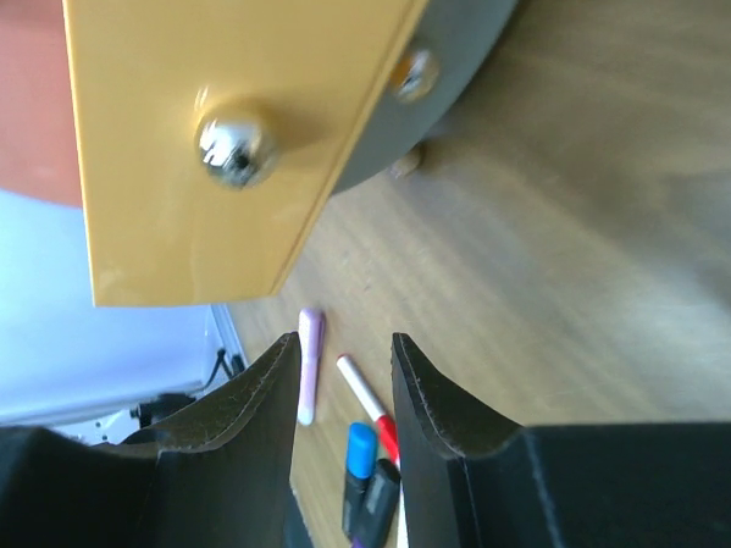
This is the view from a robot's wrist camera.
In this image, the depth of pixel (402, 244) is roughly 31.1 cm.
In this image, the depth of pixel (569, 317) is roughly 20.3 cm.
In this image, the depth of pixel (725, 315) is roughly 15.1 cm.
